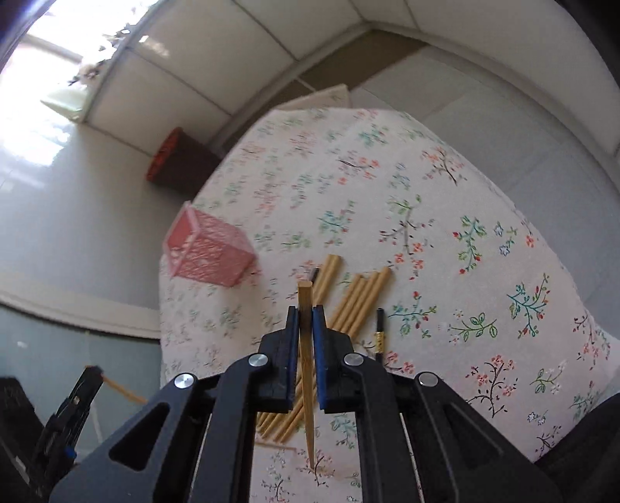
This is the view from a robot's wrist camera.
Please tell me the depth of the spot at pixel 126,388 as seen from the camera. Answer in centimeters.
Approximately 33.3 cm.
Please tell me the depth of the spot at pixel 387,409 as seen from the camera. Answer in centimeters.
Approximately 5.6 cm.
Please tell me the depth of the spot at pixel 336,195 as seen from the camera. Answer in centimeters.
Approximately 27.3 cm.
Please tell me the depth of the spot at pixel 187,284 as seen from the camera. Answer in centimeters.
Approximately 41.9 cm.
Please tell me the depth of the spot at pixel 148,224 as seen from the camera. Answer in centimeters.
Approximately 75.0 cm.
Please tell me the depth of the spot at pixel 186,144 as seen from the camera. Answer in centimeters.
Approximately 77.3 cm.
